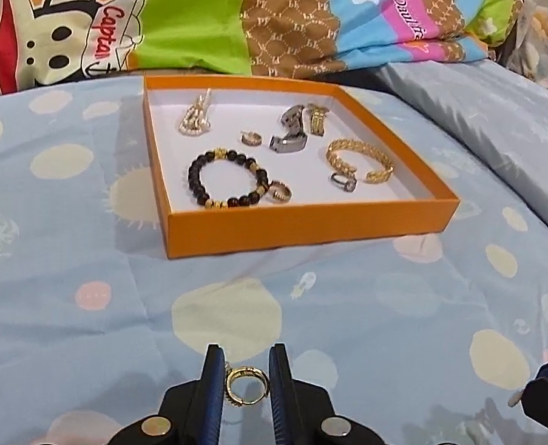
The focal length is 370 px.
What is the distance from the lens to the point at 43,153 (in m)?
0.247

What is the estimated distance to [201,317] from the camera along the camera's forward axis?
0.175 m

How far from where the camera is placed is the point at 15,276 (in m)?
0.164

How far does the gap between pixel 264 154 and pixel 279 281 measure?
0.133 m

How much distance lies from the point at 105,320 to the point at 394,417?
0.146 m

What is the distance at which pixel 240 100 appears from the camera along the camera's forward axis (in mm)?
362

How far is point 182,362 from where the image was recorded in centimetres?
15.5

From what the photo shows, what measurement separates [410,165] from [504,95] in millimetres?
489

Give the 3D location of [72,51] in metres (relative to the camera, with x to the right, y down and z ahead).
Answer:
(-0.236, -0.214, 0.369)

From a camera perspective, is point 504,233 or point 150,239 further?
point 504,233

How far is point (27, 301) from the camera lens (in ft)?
0.513

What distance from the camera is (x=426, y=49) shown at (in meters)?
0.579

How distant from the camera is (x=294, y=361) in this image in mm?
166

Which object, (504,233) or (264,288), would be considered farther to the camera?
(504,233)

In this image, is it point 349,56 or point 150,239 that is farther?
point 349,56

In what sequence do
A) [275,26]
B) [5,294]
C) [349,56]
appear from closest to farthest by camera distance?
[5,294], [275,26], [349,56]

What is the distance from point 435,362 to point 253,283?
0.110 metres

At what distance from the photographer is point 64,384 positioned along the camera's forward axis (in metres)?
0.132

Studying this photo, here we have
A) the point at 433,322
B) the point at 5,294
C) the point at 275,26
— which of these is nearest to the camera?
the point at 5,294

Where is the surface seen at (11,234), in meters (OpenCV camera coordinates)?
(-0.156, 0.004, 0.184)

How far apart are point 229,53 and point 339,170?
252 mm

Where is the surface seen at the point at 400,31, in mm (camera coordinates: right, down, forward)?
(221, -331, 558)

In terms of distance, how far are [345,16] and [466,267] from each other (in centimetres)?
42.2
